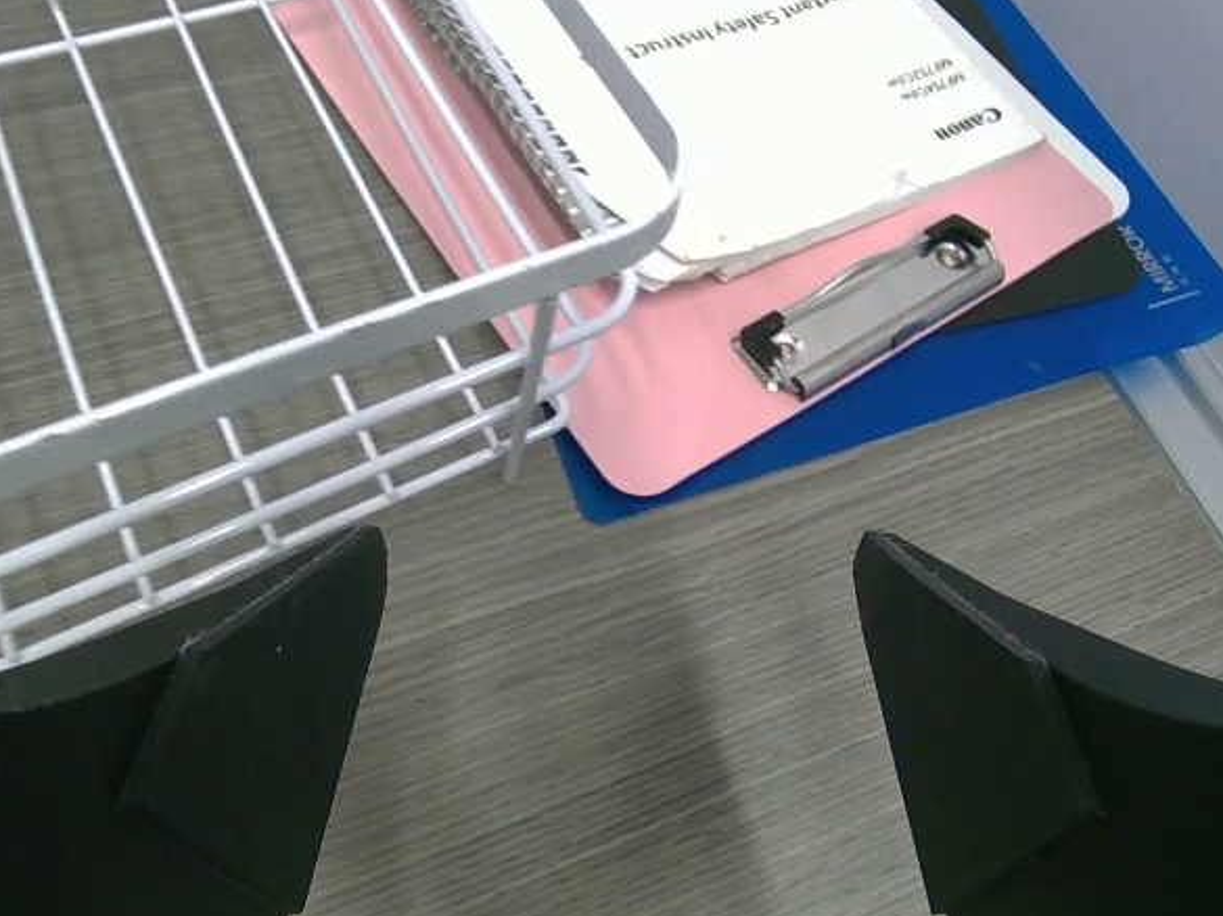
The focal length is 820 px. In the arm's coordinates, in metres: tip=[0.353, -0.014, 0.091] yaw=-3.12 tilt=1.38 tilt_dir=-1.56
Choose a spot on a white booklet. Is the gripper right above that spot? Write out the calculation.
White booklet: at (820, 103)
Spot straight below the gripper: (598, 663)
Gap right in the picture ~ 0.074 m
Gap up in the picture ~ 0.197 m
Picture right, in the arm's axes = (cos(yaw), sin(yaw)) = (cos(-3.12), sin(-3.12)) = (-1.000, -0.022)
Picture up, in the arm's axes = (-sin(yaw), cos(yaw)) = (0.022, -1.000)
Move = gap right * picture right + gap up * picture up = 0.074 * (-1.000, -0.022) + 0.197 * (0.022, -1.000) = (-0.070, -0.199) m
Goal = tip + move = (0.353, -0.014) + (-0.070, -0.199) = (0.283, -0.213) m
Length of the move = sqrt((-0.070)**2 + (-0.199)**2) = 0.211 m
Lined up (within 0.02 m)? 0.211 >= 0.02, so no
